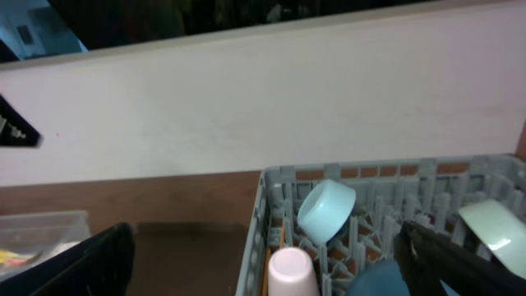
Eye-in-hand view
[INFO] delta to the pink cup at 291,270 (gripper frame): right by 3.8 cm; down by 20.8 cm; forward by 16.8 cm
